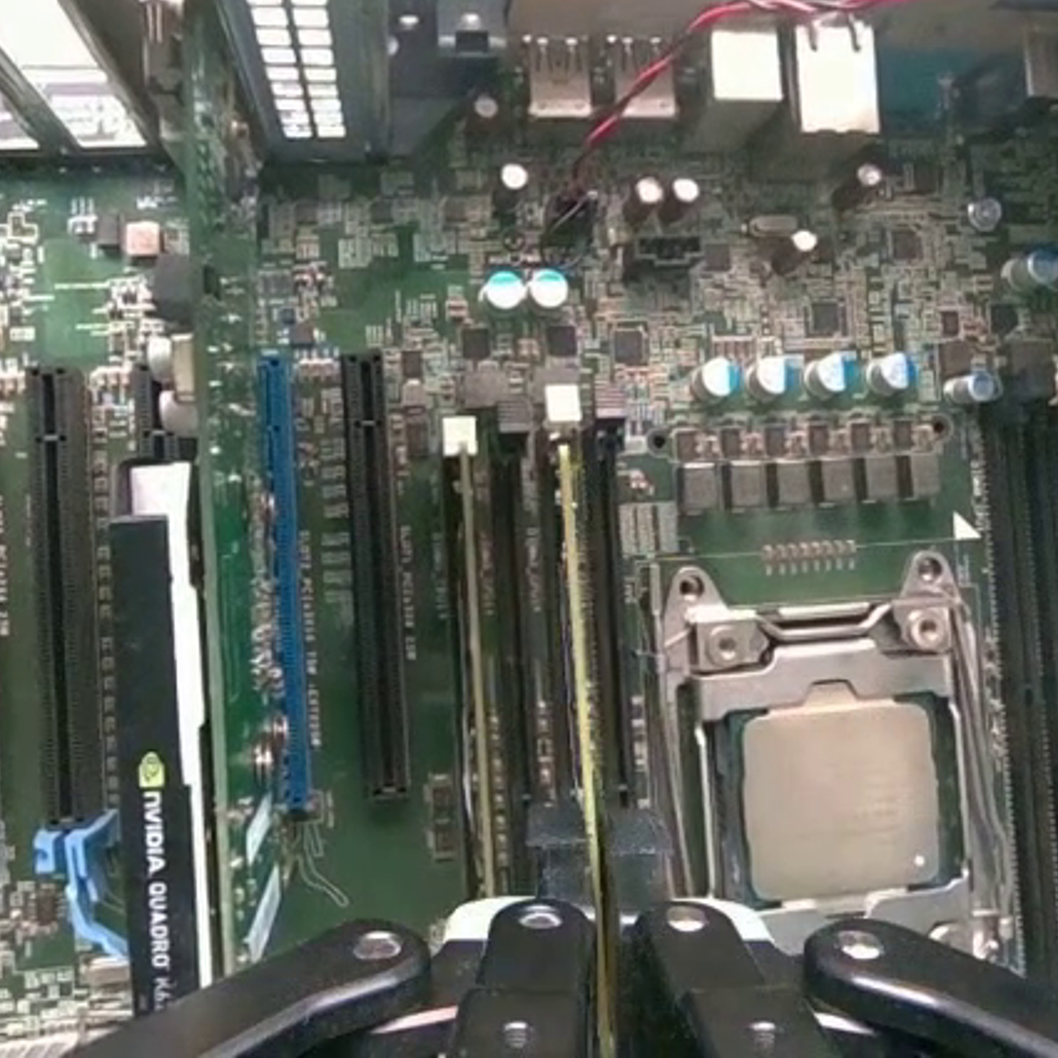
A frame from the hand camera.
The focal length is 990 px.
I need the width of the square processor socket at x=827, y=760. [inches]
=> The width of the square processor socket at x=827, y=760 is 1.7 inches.
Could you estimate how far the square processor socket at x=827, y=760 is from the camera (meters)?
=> Relative to the camera, the square processor socket at x=827, y=760 sits at a depth of 0.211 meters.
